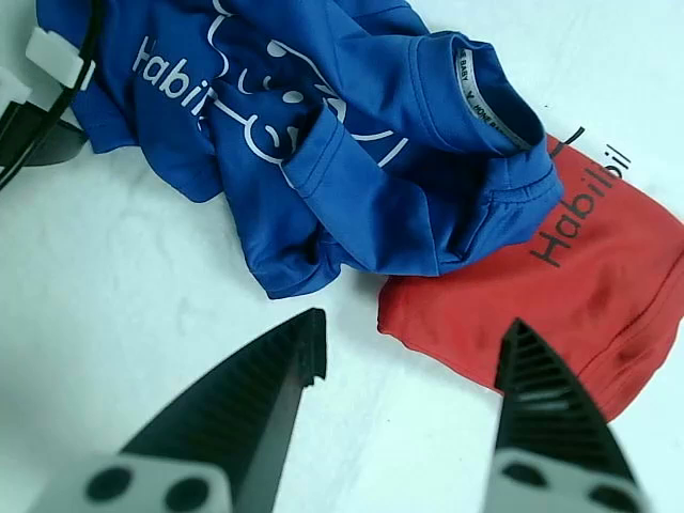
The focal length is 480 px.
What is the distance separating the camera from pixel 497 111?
254mm

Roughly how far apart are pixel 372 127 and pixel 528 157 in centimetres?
8.1

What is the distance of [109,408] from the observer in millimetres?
272

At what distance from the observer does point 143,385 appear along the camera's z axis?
27.5 cm

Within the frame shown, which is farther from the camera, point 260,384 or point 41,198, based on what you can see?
point 41,198

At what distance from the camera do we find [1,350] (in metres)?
0.261

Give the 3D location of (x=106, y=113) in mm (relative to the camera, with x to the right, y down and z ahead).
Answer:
(-132, -76, 258)

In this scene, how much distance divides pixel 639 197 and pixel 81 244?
31.0cm

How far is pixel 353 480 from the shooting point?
0.298 metres

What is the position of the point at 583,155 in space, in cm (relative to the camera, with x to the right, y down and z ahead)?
(12.8, -5.6, 26.9)

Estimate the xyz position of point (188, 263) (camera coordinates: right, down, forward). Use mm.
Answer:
(-94, 4, 276)

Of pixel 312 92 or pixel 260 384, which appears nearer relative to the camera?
pixel 260 384

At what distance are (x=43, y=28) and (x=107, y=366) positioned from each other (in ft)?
0.592

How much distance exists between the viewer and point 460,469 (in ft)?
1.015

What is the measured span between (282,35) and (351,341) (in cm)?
17.4

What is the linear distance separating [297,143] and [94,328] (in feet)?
0.502

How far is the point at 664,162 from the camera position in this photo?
31.8 centimetres

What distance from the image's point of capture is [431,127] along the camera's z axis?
0.250 m

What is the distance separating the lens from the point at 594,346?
0.890ft

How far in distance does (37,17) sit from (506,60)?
0.262m

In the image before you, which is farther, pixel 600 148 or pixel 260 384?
pixel 600 148
